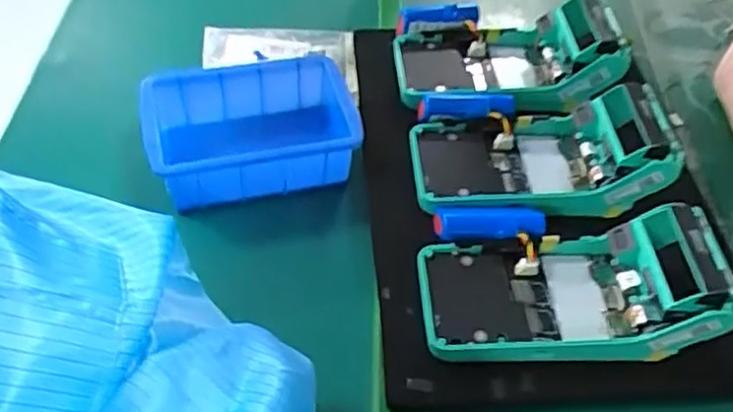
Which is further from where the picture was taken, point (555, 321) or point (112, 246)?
point (555, 321)

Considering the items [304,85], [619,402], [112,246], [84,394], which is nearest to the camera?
[84,394]

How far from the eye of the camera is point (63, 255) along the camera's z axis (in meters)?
0.240

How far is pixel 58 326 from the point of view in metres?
0.223

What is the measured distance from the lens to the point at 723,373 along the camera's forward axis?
401mm

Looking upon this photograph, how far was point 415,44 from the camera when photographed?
515mm

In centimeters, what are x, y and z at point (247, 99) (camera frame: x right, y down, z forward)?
(-8.9, -8.0, 49.6)

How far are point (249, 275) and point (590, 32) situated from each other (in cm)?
30.5

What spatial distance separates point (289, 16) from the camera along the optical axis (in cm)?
66.3

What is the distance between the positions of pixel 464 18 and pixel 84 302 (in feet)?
1.240

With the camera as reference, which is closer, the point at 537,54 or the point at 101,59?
the point at 537,54

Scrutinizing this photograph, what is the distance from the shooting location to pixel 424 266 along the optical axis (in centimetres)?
40.1

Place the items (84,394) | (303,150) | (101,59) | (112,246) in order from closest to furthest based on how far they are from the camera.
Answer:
(84,394), (112,246), (303,150), (101,59)

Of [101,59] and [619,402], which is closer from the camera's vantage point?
[619,402]

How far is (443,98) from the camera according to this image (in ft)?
1.561

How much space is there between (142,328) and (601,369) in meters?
0.273

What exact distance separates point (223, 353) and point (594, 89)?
0.349 meters

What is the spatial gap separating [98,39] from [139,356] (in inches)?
26.18

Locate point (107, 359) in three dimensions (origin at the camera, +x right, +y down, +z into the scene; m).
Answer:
(-0.091, 0.054, 0.233)

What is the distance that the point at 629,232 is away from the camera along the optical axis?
405mm

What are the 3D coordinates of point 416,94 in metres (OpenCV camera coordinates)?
(0.036, -0.081, 0.479)

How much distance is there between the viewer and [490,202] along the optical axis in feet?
1.440

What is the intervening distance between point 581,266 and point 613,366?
0.064 meters
